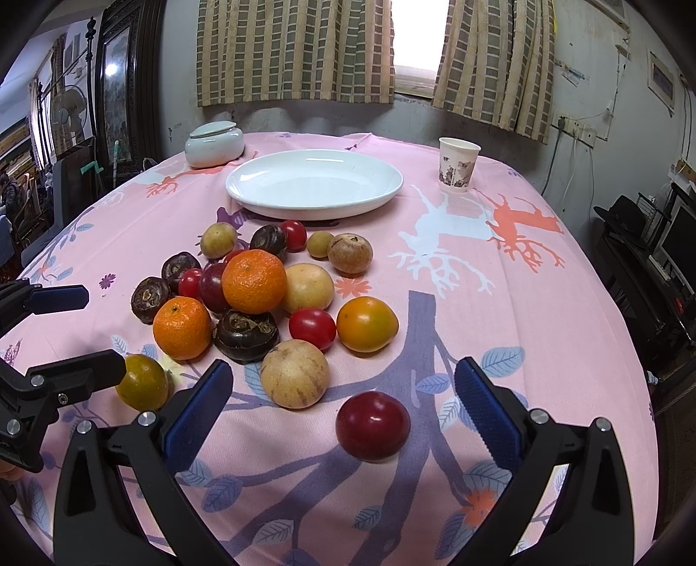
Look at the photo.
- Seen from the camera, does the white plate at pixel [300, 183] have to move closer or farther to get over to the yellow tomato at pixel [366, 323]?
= closer
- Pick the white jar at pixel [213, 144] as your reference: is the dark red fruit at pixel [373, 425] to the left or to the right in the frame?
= right
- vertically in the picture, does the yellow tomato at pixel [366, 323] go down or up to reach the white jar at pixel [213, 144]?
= up
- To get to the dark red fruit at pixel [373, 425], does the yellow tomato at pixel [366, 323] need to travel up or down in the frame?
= down
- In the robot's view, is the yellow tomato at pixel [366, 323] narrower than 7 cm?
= yep
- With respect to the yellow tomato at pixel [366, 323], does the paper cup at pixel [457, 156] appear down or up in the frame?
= up
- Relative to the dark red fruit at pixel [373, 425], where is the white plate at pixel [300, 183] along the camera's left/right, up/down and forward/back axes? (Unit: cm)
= 8.2 to the left, 22.3 up, 27.3 forward
